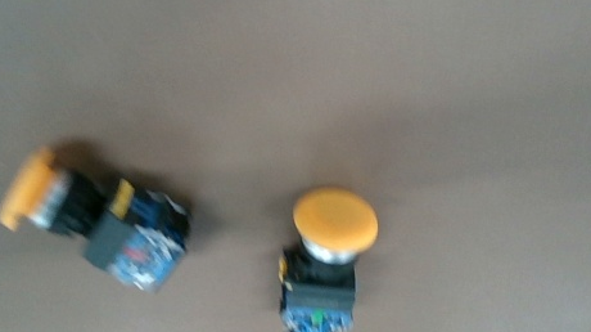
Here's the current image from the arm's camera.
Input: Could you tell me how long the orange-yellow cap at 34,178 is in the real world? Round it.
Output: 0.04 m.
